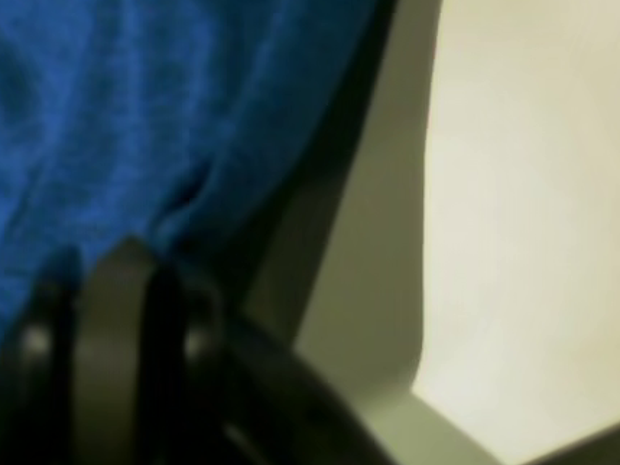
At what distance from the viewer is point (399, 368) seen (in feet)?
0.540

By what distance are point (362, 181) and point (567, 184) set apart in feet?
0.136

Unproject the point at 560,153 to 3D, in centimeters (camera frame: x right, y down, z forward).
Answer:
(4.7, -1.4, 16.6)

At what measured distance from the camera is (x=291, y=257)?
0.182 metres

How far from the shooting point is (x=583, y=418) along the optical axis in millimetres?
148

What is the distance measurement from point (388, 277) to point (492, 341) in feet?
0.083

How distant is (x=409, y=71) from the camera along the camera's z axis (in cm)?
18.4

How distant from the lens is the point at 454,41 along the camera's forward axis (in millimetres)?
181

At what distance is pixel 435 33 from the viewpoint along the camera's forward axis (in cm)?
18.4

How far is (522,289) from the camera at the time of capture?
16.0 centimetres

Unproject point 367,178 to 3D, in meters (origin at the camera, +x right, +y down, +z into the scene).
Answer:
(0.012, -0.011, 0.181)

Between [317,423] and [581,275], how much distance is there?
0.089 metres

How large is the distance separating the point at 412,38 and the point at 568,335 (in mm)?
73

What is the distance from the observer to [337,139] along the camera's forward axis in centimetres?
18.7

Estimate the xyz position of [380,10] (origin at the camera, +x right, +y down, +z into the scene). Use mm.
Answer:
(14, -49, 191)

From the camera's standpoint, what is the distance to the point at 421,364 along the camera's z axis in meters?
0.163
